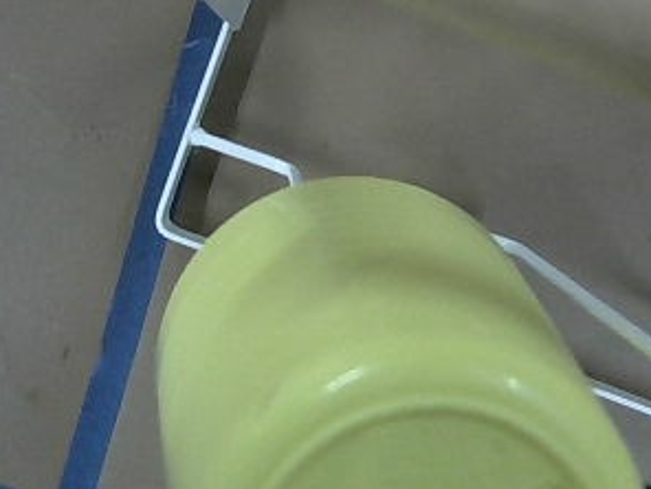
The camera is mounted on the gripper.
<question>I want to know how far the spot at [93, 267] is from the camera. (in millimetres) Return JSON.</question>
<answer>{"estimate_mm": 275}</answer>
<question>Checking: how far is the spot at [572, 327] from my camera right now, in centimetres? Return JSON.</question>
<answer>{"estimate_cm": 28.1}</answer>
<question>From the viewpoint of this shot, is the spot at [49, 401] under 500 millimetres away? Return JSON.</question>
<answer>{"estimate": true}</answer>
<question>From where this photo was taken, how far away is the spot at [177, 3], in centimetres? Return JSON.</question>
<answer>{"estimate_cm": 26.6}</answer>
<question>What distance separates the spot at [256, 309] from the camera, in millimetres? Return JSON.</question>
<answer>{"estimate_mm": 146}</answer>
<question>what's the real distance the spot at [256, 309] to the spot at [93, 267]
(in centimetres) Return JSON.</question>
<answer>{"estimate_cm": 14.0}</answer>
